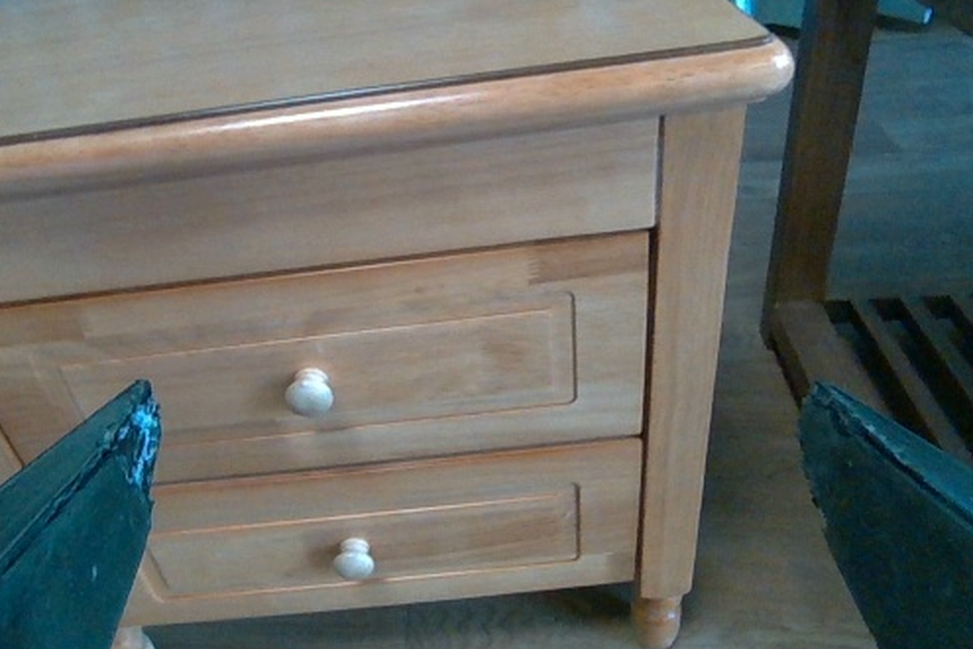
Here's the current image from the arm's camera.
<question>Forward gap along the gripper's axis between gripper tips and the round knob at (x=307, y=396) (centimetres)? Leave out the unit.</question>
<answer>23.7</answer>
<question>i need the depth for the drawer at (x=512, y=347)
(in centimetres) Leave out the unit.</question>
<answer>41.8</answer>
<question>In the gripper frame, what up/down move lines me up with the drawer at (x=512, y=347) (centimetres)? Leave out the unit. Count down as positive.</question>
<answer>19.6</answer>
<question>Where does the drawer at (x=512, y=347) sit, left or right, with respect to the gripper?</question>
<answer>right</answer>
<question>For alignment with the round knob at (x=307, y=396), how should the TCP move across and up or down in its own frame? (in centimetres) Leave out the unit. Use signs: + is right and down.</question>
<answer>-5.7, 21.6</answer>
